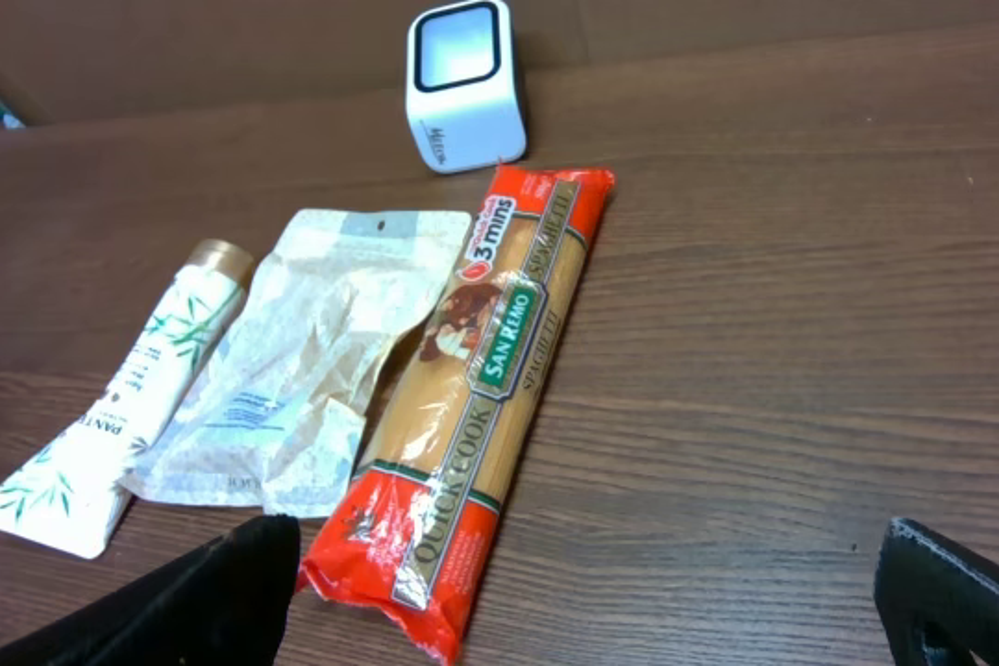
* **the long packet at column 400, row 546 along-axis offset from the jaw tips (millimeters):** 128
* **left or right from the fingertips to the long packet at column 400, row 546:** left
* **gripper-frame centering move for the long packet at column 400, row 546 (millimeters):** left 82, down 125
